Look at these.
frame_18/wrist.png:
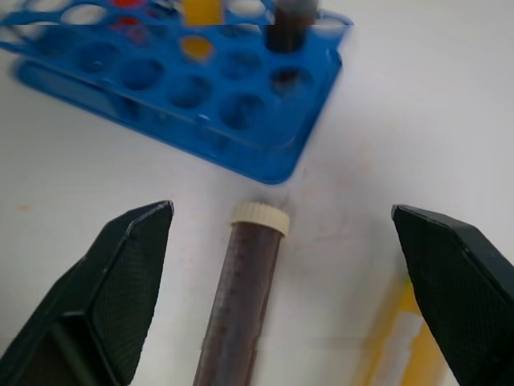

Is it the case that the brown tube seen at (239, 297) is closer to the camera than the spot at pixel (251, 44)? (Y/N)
Y
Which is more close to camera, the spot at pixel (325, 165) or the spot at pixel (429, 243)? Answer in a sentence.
I'd say the spot at pixel (429, 243).
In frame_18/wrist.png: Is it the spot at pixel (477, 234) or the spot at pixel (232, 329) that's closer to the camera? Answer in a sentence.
The spot at pixel (477, 234) is nearer.
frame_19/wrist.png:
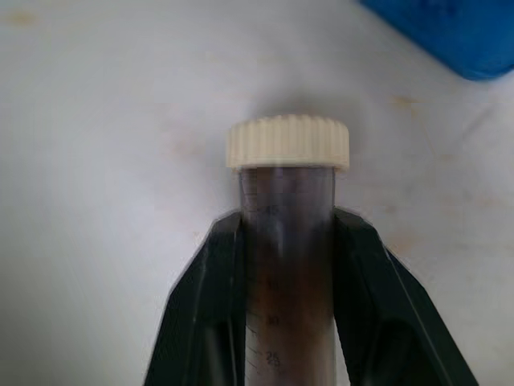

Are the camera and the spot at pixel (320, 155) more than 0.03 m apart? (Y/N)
Y
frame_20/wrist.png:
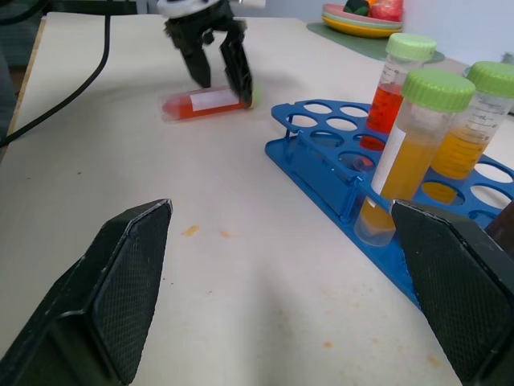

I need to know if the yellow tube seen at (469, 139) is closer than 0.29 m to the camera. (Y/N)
Y
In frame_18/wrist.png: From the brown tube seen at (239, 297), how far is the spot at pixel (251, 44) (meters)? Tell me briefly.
Best guess: 0.166 m.
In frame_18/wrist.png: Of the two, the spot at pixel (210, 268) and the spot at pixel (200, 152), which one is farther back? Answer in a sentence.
That's the spot at pixel (200, 152).
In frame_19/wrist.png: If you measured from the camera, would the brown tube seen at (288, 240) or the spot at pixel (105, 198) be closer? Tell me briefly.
Looks like the brown tube seen at (288, 240).
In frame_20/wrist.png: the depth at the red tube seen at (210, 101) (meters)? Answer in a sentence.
The depth is 0.345 m.
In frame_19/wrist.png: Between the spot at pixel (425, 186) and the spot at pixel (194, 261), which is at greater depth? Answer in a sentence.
That would be the spot at pixel (425, 186).
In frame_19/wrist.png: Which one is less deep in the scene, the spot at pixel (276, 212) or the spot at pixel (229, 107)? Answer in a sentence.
The nearer one is the spot at pixel (276, 212).
